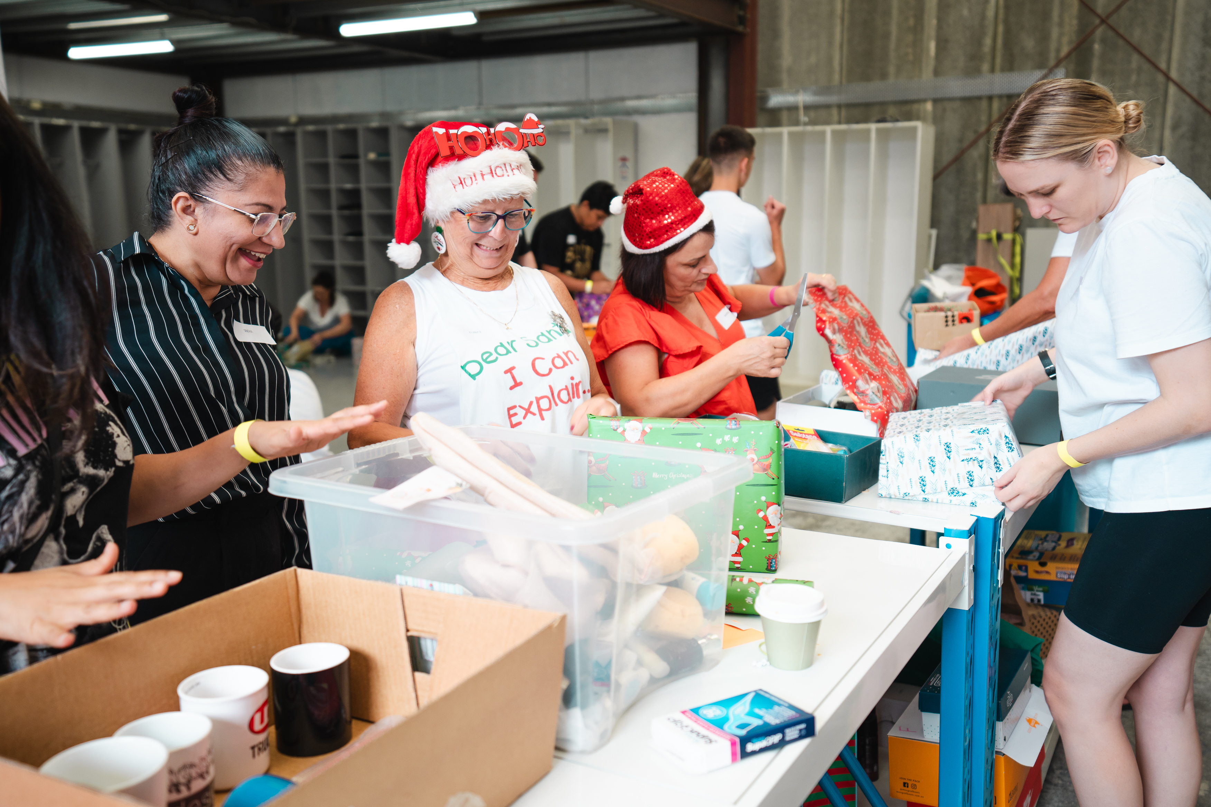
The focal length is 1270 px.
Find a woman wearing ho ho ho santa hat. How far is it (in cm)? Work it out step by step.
Position in the image: (475, 301)
Endpoints: (456, 122), (487, 423)
Size in pixels = sqrt((487 - 456)^2 + (423 - 122)^2) = 303 px
Physical size: about 55.3 cm
Distance = focal length * physical size / size in pixels = 1270 * 55.3 / 303 = 231.8 cm
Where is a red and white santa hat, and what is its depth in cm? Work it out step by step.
Position in the image: (459, 176)
Endpoints: (386, 248), (537, 120)
Size in pixels = sqrt((537 - 386)^2 + (248 - 120)^2) = 198 px
Physical size: about 36.4 cm
Distance = focal length * physical size / size in pixels = 1270 * 36.4 / 198 = 233.5 cm
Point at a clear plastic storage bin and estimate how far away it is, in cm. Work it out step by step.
Position in the image: (552, 560)
Endpoints: (269, 484), (723, 597)
Size in pixels = sqrt((723 - 269)^2 + (597 - 484)^2) = 468 px
Physical size: about 60.5 cm
Distance = focal length * physical size / size in pixels = 1270 * 60.5 / 468 = 164.2 cm
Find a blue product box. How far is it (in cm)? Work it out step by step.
Position in the image: (729, 730)
Endpoints: (651, 743), (814, 718)
Size in pixels = sqrt((814 - 651)^2 + (743 - 718)^2) = 165 px
Physical size: about 20.3 cm
Distance = focal length * physical size / size in pixels = 1270 * 20.3 / 165 = 156.2 cm
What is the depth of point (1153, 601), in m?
2.117
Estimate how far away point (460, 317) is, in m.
2.323
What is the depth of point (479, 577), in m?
1.585
